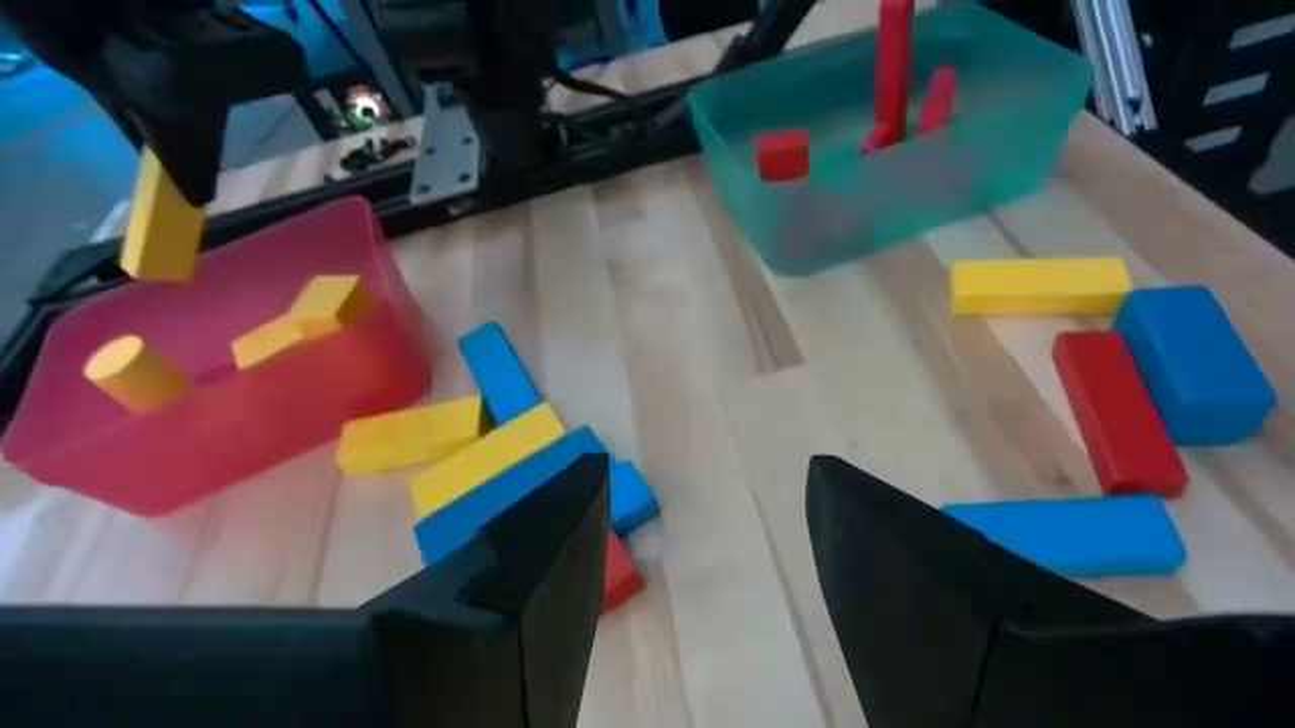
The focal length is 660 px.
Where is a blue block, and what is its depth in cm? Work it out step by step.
Pixel: (1206, 383)
Edge pixels: (1158, 290), (1237, 441)
Size in pixels = sqrt((1237 - 1158)^2 + (441 - 290)^2) = 170 px
True size: about 6.5 cm
Depth = focal length * true size / size in pixels = 660 * 6.5 / 170 = 25.2 cm
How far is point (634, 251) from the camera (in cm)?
40.8
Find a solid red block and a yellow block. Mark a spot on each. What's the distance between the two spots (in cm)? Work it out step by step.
Solid red block: at (780, 144), depth: about 31.7 cm
Yellow block: at (1026, 286), depth: about 30.7 cm
Offset across the image: about 13.4 cm
Depth offset = 31.7 - 30.7 = 1.0 cm
Straight-line distance = sqrt(offset across the image^2 + depth offset^2) = sqrt(13.4^2 + 1.0^2) = 13.4 cm
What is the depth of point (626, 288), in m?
0.386
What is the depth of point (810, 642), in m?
0.238
